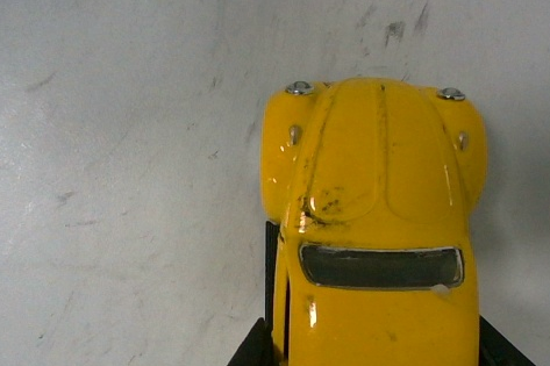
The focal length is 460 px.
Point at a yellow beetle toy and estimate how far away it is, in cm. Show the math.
Location: (377, 289)
Edges: (273, 288), (476, 288)
Size in the image = 476 - 273 = 203 px
Actual size ≈ 3.6 cm
Distance from the camera = focal length × actual size / size in the image = 460 × 3.6 / 203 = 8.2 cm
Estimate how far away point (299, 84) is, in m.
0.09
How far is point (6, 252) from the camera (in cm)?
11.1
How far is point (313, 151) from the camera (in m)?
0.09
